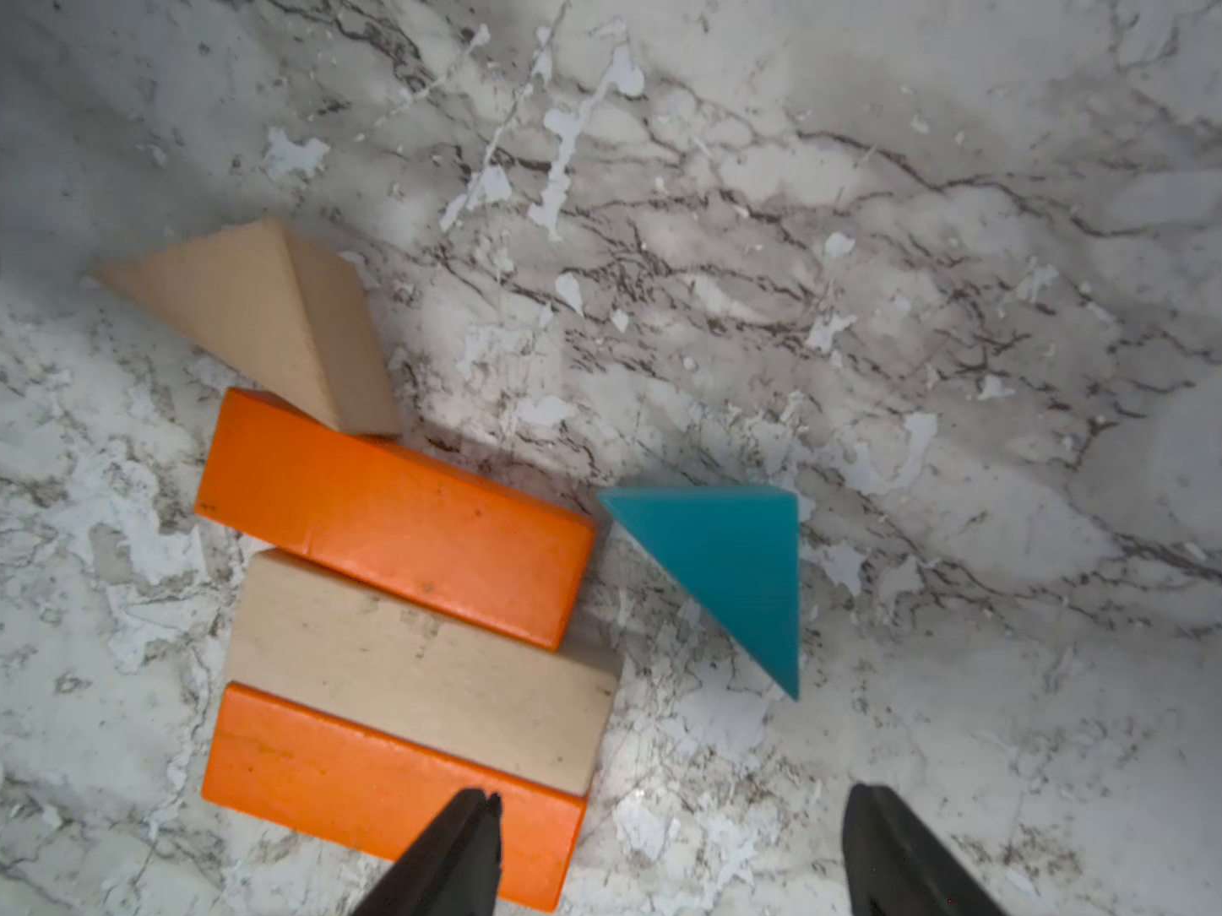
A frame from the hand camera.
### how wide would u say the tan block at <341, 648> is
Measure in centimeters.
2.9 centimeters

### how long the tan block at <341, 648> in real life
Measure in centimeters.
8.8 centimeters

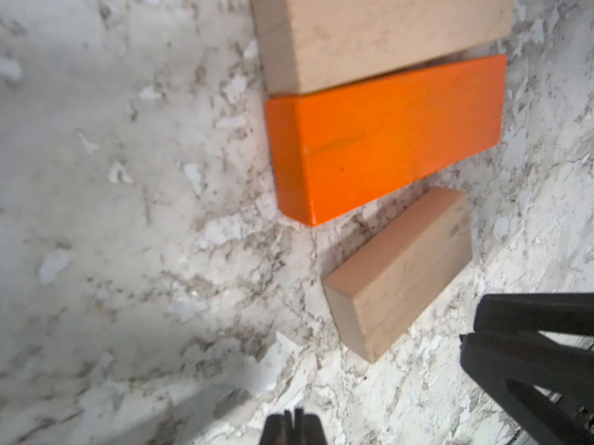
### how wide would u say the orange bar at <365, 136> is
Measure in centimeters.
2.9 centimeters

